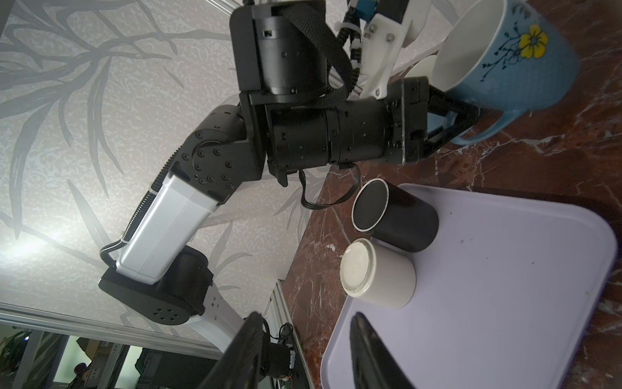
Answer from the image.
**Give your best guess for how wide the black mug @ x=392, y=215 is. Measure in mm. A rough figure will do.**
74 mm.

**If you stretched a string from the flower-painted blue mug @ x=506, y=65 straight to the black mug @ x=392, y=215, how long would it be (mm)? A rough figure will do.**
176 mm.

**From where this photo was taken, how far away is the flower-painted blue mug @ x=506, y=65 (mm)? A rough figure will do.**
187 mm.

